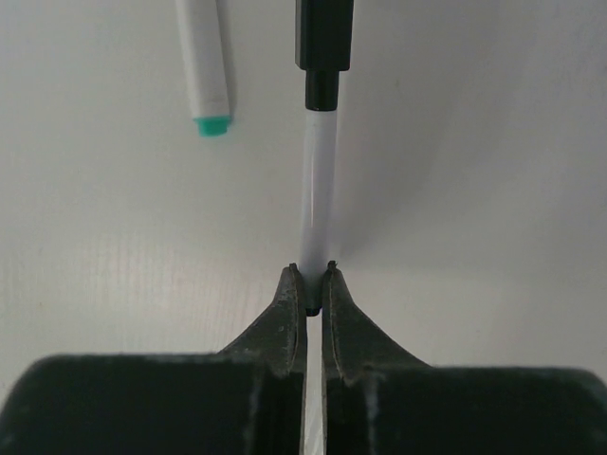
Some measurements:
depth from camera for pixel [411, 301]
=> The depth is 16 centimeters.
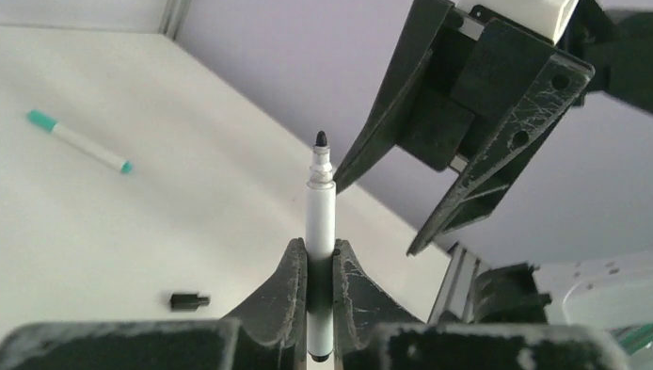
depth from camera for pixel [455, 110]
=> The depth is 25 centimeters.
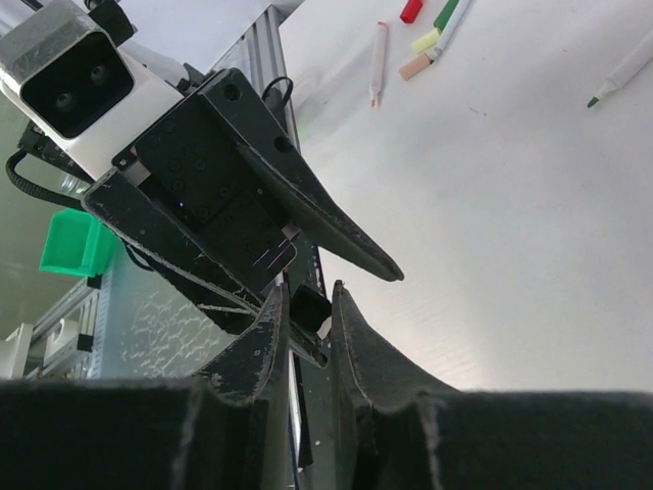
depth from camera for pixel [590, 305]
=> The depth is 27 centimeters.
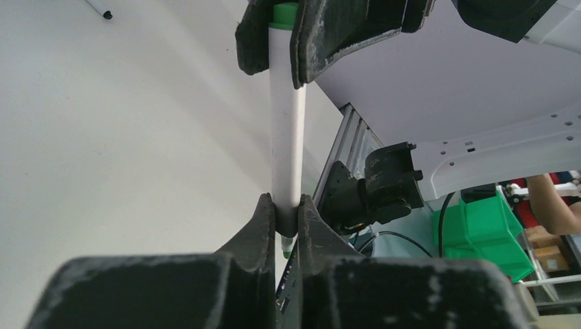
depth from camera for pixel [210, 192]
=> The depth is 33 centimeters.
